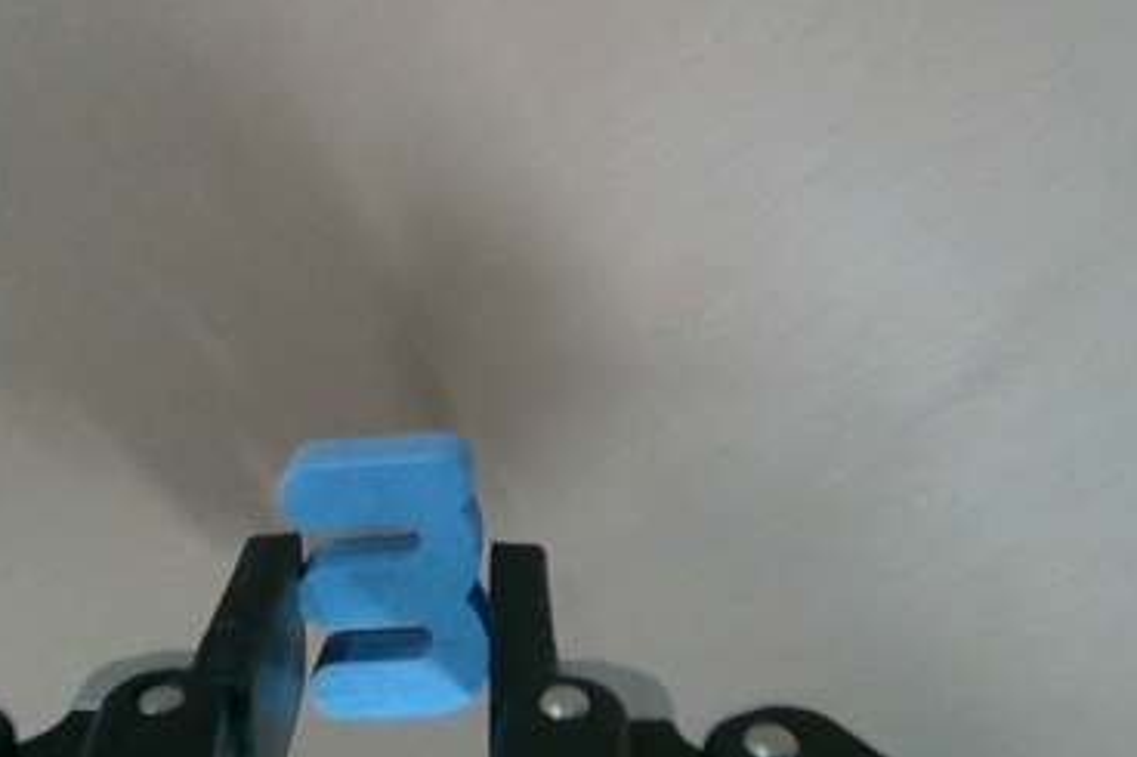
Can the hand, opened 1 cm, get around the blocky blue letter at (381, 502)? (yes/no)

No

